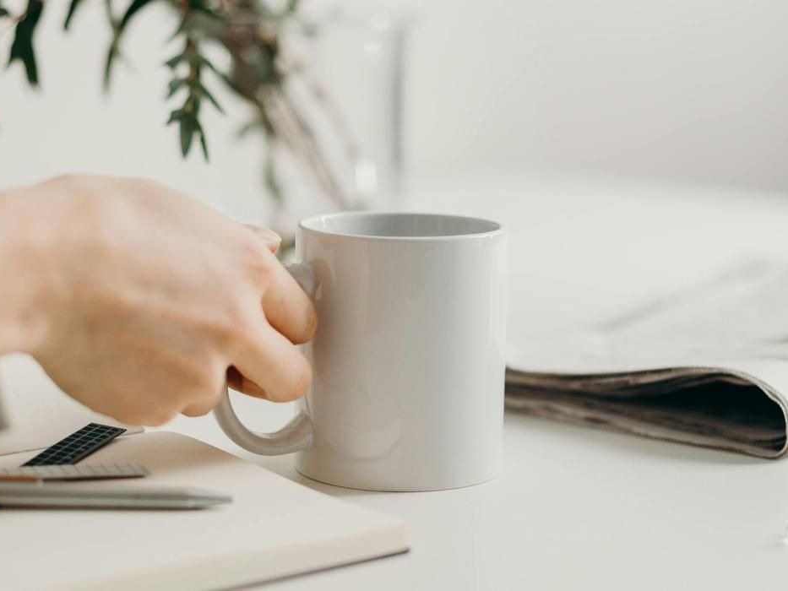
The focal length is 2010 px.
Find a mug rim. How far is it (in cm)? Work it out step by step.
Position in the image: (345, 214)
Edges: (297, 222), (506, 228)
Size in the image = √((506 - 297)² + (228 - 222)²) = 209 px
True size ≈ 8.3 cm
Depth = focal length × true size / size in the image = 2010 × 8.3 / 209 = 79.8 cm
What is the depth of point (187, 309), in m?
0.73
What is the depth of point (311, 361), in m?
0.80
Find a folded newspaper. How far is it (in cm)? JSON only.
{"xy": [770, 362], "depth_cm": 89.1}
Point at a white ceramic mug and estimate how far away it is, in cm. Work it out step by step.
Position in the image: (396, 353)
Edges: (372, 490), (424, 216)
Size in the image = √((424 - 372)² + (490 - 216)²) = 279 px
True size ≈ 10.8 cm
Depth = focal length × true size / size in the image = 2010 × 10.8 / 279 = 77.8 cm
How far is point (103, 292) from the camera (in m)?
0.71
